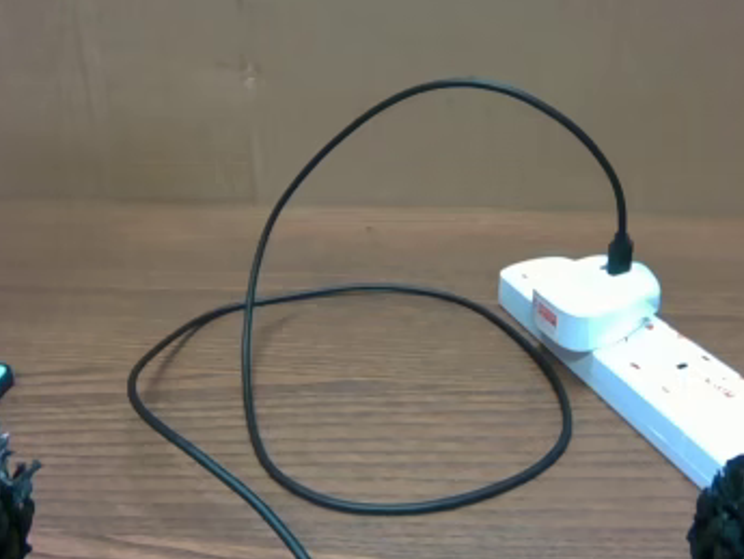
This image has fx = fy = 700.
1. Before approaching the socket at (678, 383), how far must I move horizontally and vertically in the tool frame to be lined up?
To line the gripper up with the socket at (678, 383) in its own frame, it should move 15.4 centimeters to the right and 15.1 centimeters down.
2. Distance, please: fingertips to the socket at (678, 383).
My estimate: 31.3 centimeters.
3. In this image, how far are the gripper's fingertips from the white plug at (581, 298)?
Something like 31.4 centimeters.
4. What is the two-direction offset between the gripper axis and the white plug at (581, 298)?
You'd move 11.0 centimeters to the right and 12.3 centimeters down.
